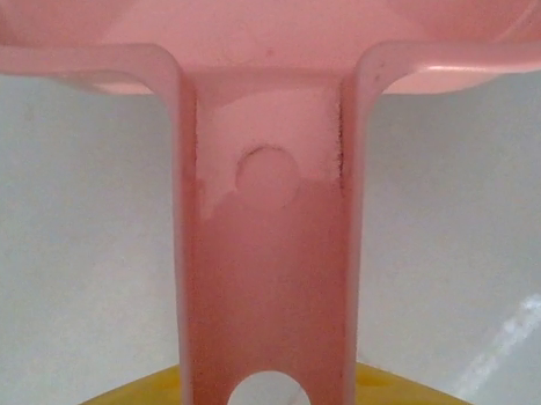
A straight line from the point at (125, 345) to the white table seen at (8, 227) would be 6.3 cm long.
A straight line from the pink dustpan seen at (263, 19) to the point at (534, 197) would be 12.3 cm long.
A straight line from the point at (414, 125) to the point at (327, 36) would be 7.8 cm long.
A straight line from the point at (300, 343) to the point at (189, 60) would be 6.6 cm long.
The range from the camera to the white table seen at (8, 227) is 17.0 cm.
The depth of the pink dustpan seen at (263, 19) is 10.2 cm.
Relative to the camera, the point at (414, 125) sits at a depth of 16.8 cm.
